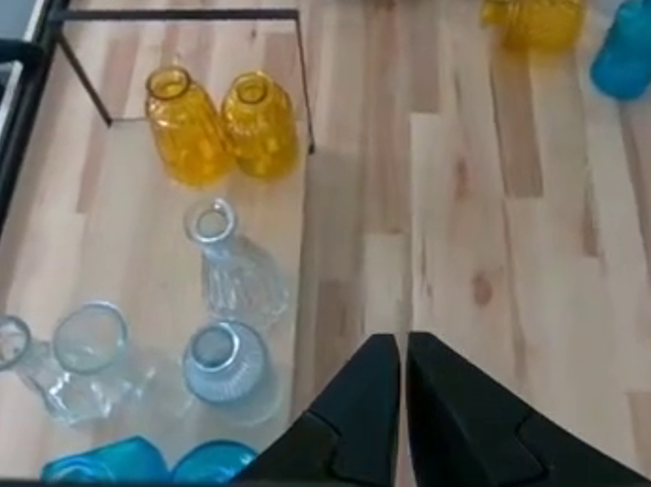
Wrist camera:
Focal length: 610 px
**Which side edge of the image is the yellow vase located at (182, 112) not nearer to than the blue vase located at (646, 25), left or right?
1) left
2) right**
2

**Sweeping your gaze up the frame from its lower edge, which would you notice first, the blue vase located at (646, 25) or the yellow vase located at (182, 112)?
1) the blue vase
2) the yellow vase**
2

**To start with the leftmost of the two items in the image, which should the arm pick up, the blue vase located at (646, 25) or the yellow vase located at (182, 112)?
1) the blue vase
2) the yellow vase**
2

